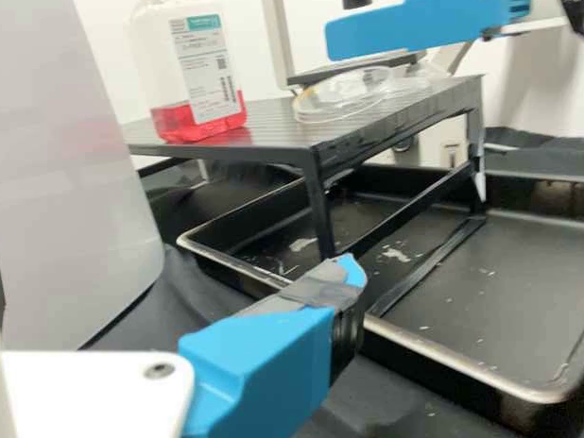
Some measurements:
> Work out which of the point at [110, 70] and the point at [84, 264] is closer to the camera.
point at [84, 264]
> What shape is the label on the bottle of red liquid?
Rectangular
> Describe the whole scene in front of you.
A black rack stands in a shallow dark tray that has pale specks and marks on it, and the surface around it is covered in dark cloth. On the rack are a labelled bottle with red liquid at the bottom and some clear plastic items. Blue and white robot parts show in the foreground and at the upper right, against a pale wall.
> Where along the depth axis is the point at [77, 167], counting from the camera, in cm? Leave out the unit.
37.0
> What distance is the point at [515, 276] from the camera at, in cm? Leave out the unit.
34.9
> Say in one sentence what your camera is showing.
A blue and white gripper is near a black rack standing in a dark tray, with a bottle of red liquid and some clear plastic items on top of the rack.
